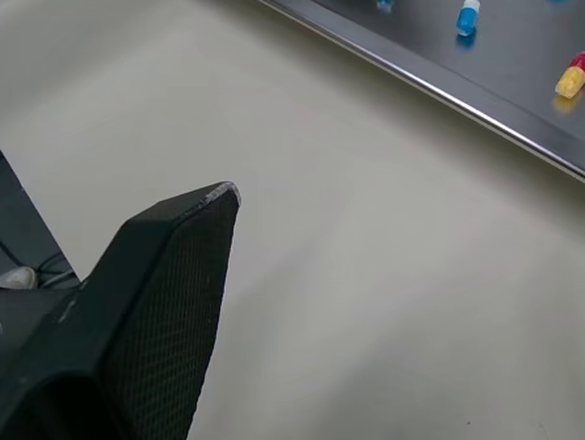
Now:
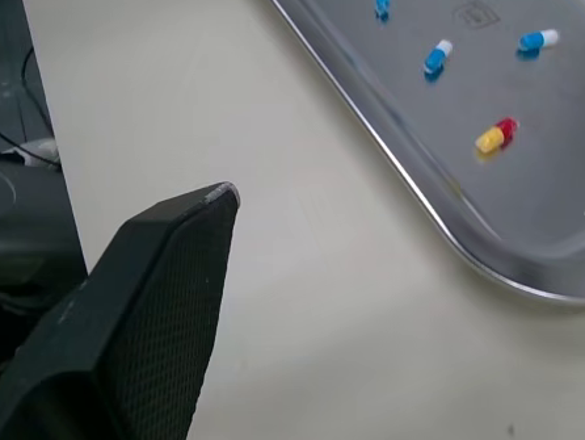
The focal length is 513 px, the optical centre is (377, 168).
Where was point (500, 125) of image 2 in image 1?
[576, 63]
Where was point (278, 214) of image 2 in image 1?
[359, 228]
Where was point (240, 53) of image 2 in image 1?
[241, 69]
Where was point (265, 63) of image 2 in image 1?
[275, 72]
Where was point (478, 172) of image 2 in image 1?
[570, 119]
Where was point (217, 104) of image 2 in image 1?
[234, 129]
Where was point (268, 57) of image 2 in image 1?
[275, 65]
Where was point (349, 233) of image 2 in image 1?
[455, 225]
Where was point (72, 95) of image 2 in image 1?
[54, 165]
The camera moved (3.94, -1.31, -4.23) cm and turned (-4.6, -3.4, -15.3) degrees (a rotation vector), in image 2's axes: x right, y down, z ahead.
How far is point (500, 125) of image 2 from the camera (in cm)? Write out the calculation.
In image 1: (576, 63)
Lens distortion: small
Without the rotation = (576, 63) rotated by (4.6, 3.4, 15.3) degrees = (642, 80)
Shift in x = 642 - 500 = 142 px
Pixels from centre = 642 - 377 = 265 px
Depth = (focal length * move right - pixels from centre * move ahead) / shift = (513 * 3.94 - 265 * (-4.23)) / 142 = (2021.22 - (-1120.95)) / 142 = 3142.17 / 142 = 22.1 cm
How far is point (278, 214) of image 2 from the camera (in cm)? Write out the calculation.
In image 1: (359, 228)
Lens distortion: small
Without the rotation = (359, 228) rotated by (4.6, 3.4, 15.3) degrees = (379, 184)
Shift in x = 379 - 278 = 101 px
Pixels from centre = 379 - 377 = 2 px
Depth = (focal length * move right - pixels from centre * move ahead) / shift = (513 * 3.94 - 2 * (-4.23)) / 101 = (2021.22 - (-8.46)) / 101 = 2029.68 / 101 = 20.1 cm
